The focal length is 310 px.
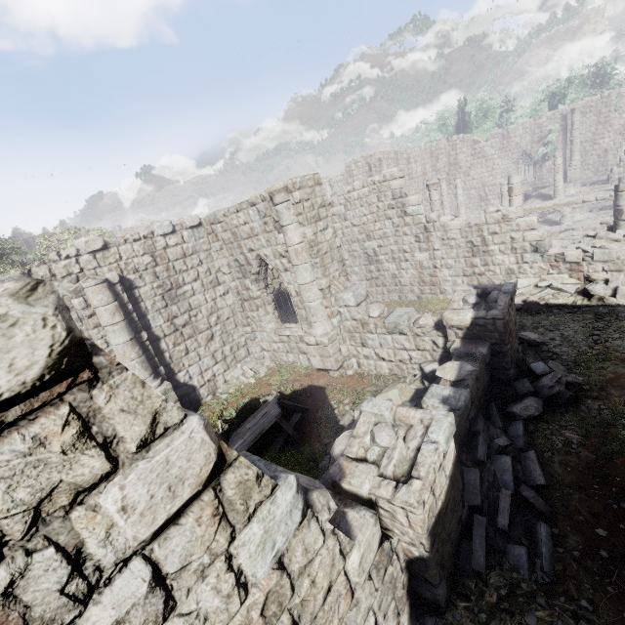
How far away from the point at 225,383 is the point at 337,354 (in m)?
5.19

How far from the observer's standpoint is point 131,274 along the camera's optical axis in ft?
33.5

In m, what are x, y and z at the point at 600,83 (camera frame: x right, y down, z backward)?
(32.33, -25.74, -35.12)

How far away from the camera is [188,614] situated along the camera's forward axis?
6.09 feet

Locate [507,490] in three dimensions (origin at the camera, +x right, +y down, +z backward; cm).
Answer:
(320, 293, -513)

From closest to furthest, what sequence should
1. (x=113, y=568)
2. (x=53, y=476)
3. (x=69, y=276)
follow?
(x=53, y=476), (x=113, y=568), (x=69, y=276)

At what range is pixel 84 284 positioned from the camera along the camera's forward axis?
29.2 ft

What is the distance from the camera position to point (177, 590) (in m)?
1.80

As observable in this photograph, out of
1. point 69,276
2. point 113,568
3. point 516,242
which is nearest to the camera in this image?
point 113,568

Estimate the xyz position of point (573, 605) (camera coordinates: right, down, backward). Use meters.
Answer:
(3.27, 3.67, -3.91)

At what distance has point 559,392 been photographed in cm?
682

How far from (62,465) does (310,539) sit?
6.94ft

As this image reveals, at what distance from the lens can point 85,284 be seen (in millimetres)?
8906

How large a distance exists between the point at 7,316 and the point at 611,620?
646cm

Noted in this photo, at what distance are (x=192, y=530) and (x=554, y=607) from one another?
4.93 meters

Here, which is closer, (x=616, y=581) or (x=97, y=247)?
(x=616, y=581)

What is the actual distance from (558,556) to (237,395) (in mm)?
9541

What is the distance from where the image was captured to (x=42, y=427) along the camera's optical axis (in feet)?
4.42

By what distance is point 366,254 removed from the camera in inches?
641

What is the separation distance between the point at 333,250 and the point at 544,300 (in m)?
7.83

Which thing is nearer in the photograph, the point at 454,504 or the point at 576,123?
the point at 454,504

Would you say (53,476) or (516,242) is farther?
(516,242)

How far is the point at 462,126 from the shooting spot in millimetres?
38812
